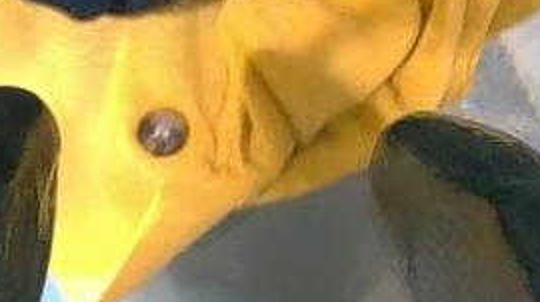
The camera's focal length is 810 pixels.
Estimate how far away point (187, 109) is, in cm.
20.3
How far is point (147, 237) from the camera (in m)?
0.206
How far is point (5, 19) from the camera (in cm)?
20.2
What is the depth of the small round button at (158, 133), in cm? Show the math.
Actual size: about 1.2 cm
Edge pixels: (137, 133), (187, 133)
Size in the image = 187 - 137 = 50 px
Distance from the camera = focal length * actual size / size in the image = 810 * 1.2 / 50 = 19.4 cm
